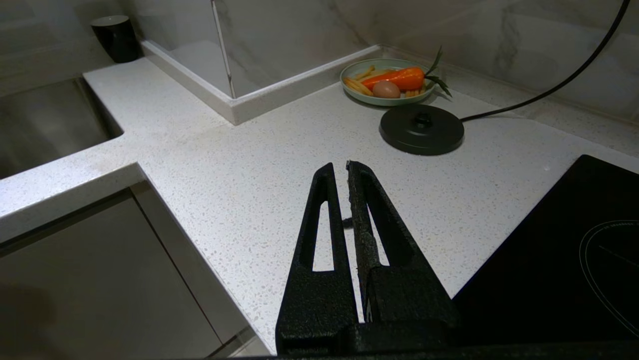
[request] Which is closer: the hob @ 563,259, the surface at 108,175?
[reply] hob @ 563,259
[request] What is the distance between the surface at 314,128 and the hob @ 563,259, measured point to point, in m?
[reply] 0.415
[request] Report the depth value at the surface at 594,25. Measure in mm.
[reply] 478
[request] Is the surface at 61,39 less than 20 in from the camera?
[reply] No.
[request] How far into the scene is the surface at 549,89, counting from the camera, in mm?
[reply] 536
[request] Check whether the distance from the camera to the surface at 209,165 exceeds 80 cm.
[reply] No.
